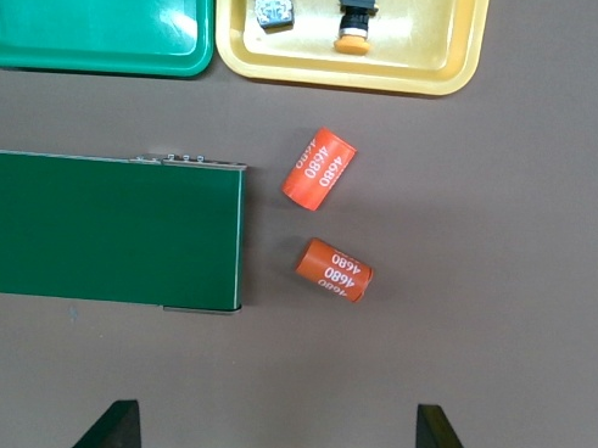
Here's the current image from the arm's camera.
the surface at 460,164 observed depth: 53 centimetres
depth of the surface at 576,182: 53 centimetres
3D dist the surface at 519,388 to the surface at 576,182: 27 centimetres
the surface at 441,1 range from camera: 49 centimetres
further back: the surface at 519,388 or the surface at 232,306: the surface at 519,388
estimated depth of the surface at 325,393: 60 centimetres
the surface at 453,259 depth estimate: 55 centimetres
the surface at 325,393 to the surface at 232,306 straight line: 19 centimetres
